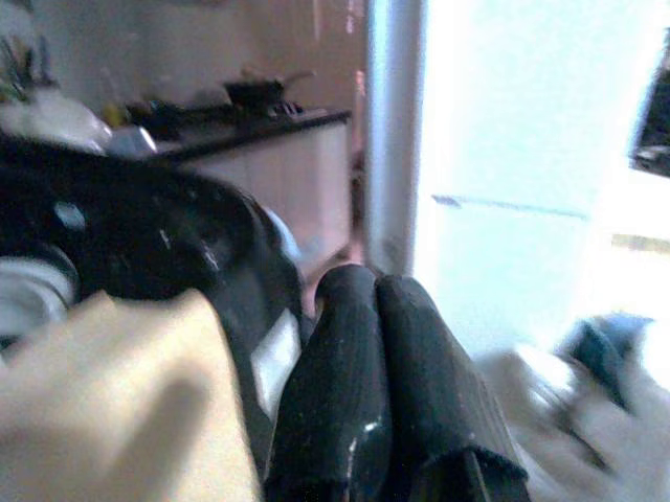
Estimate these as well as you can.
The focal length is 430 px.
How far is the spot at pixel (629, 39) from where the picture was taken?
Approx. 26.2 centimeters
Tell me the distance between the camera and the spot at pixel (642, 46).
Approx. 26.1 centimeters
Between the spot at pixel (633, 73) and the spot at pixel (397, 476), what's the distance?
Approx. 31.1 centimeters
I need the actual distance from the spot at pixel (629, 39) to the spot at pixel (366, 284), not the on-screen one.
Approx. 28.4 centimeters
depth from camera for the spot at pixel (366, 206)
Approx. 38.1 centimeters
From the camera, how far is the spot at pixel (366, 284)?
Approx. 8.4 centimeters
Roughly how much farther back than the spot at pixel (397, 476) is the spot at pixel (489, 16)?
Approx. 22.9 centimeters
